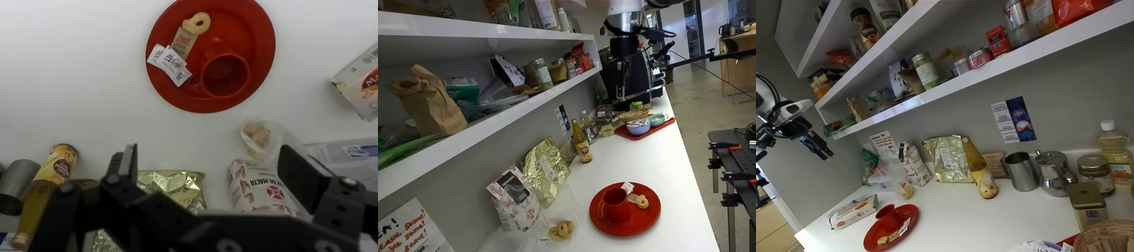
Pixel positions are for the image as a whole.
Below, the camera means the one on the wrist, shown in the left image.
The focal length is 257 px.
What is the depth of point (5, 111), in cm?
67.0
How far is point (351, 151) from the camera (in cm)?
62.7
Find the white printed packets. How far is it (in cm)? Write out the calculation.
Location: (172, 61)
Opposite edges: (164, 71), (178, 54)
Apparent span = √((178 − 164)² + (71 − 54)²) = 22 px
Physical span ≈ 4.8 cm
Depth = focal length × physical span ÷ apparent span = 257 × 4.8 ÷ 22 = 56.1 cm
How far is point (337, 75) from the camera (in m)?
0.56
